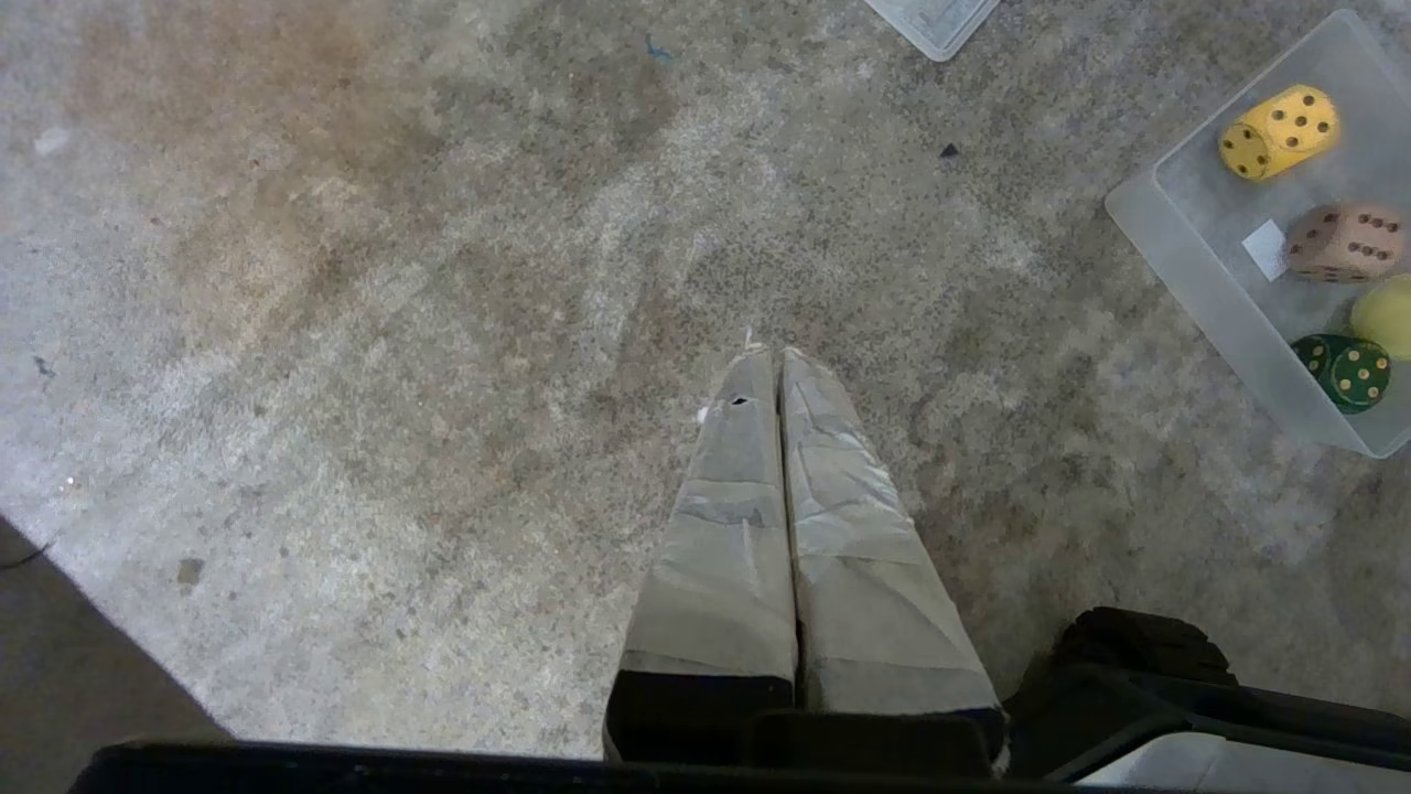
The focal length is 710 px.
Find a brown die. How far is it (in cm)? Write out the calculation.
Location: (1349, 235)
Edge pixels: (1345, 204), (1345, 282)
Apparent span = 282 - 204 = 78 px
Real span ≈ 6.0 cm
Depth = focal length * real span / apparent span = 710 * 6.0 / 78 = 54.6 cm
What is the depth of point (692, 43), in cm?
55.3
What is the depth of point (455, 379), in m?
0.558
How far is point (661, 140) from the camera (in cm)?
55.6
